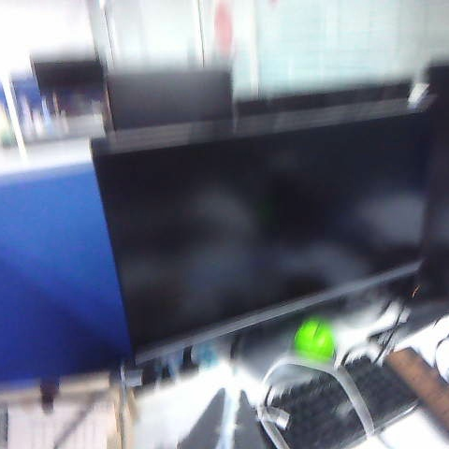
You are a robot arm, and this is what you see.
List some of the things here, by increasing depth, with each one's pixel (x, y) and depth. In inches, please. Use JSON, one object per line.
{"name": "black computer monitor", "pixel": [210, 238], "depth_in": 26.6}
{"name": "black keyboard", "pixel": [321, 413], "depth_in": 27.7}
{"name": "green ball", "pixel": [314, 340], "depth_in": 31.8}
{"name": "black computer monitor", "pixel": [151, 98], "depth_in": 36.0}
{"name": "black computer monitor", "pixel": [398, 90], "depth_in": 42.4}

